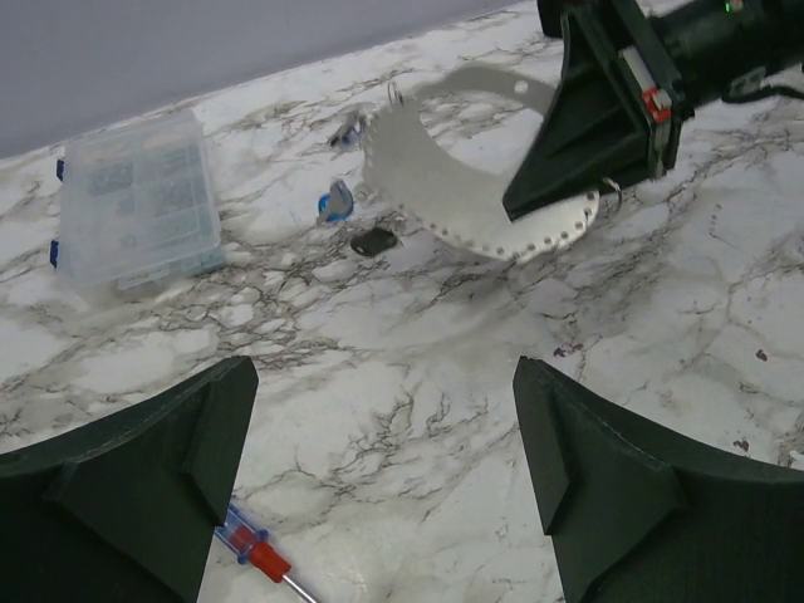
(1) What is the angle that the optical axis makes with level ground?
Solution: Approx. 55 degrees.
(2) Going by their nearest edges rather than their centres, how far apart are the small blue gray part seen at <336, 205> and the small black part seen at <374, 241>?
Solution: Approx. 28 millimetres.
